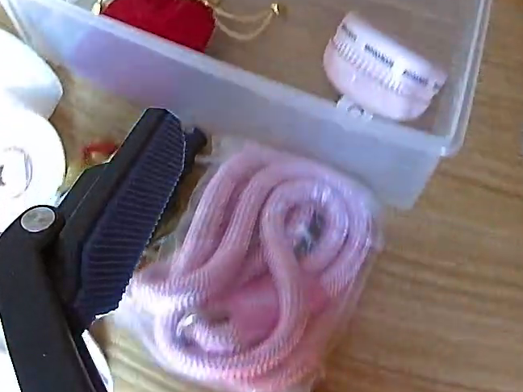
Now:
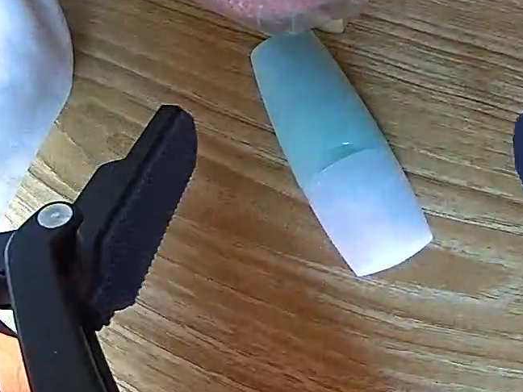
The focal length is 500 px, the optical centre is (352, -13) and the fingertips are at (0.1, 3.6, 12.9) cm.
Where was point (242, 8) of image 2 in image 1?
[240, 390]
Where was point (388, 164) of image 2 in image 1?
out of view
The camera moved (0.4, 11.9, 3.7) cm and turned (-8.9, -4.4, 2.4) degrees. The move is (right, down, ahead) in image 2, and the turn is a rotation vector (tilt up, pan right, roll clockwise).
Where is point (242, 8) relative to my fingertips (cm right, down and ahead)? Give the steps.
Same point in image 1: (240, 390)
Lens distortion: too large to triangulate
Depth ≈ 12.1 cm
Right of the camera = (x - centre x) * depth / focal length = (242 - 352) * 12.1 / 500 = -2.7 cm
Down from the camera = (y - centre y) * depth / focal length = (8 - (-13)) * 12.1 / 500 = 0.5 cm
Offset = (right, down, depth) - fingertips = (-2.7, 0.5, 12.1) - (0.1, 3.6, 12.9) = (-2.8, -3.1, -0.8) cm
Between the fingers? no
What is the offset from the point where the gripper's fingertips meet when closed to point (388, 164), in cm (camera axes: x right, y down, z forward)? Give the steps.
Same point in image 1: out of view, so can't triangulate
Depth ≈ 11.8 cm
Right of the camera ≈ 0.9 cm
Down from the camera ≈ 4.4 cm
Offset = (right, down, depth) - fingertips = (0.9, 4.4, 11.8) - (0.1, 3.6, 12.9) = (0.8, 0.8, -1.1) cm
Between the fingers? yes
